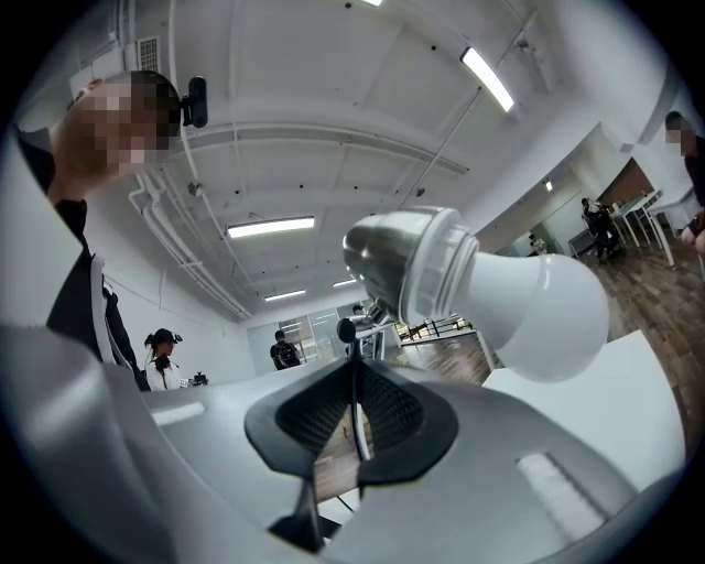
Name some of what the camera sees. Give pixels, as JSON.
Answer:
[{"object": "chrome shade", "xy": [402, 259]}]

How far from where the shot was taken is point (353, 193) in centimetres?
310.9

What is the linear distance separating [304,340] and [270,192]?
4814 mm

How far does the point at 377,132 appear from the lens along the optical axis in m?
1.880

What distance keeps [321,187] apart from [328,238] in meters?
1.712

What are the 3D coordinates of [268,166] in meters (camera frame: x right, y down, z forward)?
(-1.291, -1.605, 2.004)

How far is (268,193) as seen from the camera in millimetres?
2430

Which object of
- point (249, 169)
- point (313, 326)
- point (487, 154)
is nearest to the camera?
point (249, 169)

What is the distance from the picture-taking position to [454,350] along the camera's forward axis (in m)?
3.138

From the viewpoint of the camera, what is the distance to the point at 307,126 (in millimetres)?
1458

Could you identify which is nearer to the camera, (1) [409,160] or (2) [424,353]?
(1) [409,160]

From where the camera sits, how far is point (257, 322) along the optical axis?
5.203 m

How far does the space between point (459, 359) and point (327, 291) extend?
4.915 m

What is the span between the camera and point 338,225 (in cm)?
395.5

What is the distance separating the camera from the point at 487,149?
2382 millimetres

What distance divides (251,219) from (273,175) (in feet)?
3.333

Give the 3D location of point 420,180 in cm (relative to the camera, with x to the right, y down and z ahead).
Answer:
(104.3, -157.5, 239.6)

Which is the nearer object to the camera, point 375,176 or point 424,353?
point 375,176
